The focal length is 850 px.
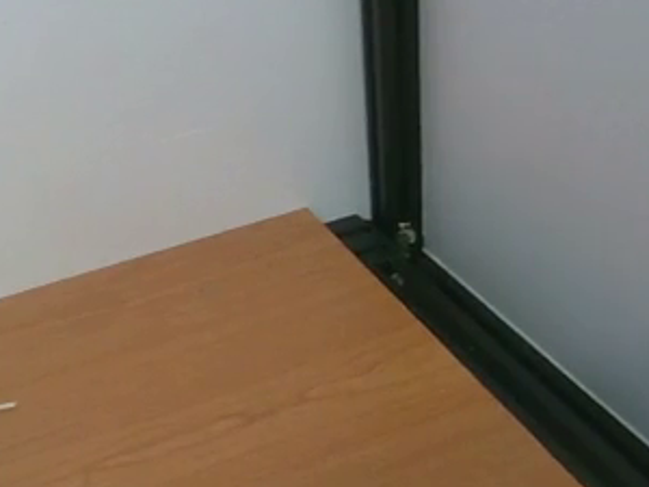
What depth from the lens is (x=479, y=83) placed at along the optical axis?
21.18 inches

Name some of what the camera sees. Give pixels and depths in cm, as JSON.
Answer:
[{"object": "black frame rail", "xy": [535, 395], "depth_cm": 47.4}]

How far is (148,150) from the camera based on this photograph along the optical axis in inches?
22.45

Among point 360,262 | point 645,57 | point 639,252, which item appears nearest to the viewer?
point 645,57

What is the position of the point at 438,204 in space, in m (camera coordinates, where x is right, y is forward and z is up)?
(0.079, 0.629, 0.027)

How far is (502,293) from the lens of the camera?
57.8 cm

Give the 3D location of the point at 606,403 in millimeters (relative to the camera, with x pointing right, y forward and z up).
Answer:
(157, 501, -91)

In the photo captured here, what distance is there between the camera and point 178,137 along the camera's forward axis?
0.576m

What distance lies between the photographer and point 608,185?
0.456m

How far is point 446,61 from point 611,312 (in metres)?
0.190

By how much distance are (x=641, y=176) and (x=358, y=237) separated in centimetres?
24.7

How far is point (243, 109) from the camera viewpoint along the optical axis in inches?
23.16

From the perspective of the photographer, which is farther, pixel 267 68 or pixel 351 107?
pixel 351 107

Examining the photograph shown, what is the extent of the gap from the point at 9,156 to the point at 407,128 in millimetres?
276

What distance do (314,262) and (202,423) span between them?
168 mm

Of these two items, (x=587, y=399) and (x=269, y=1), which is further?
(x=269, y=1)

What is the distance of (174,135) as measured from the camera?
0.574 metres

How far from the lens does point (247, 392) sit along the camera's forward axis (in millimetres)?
461
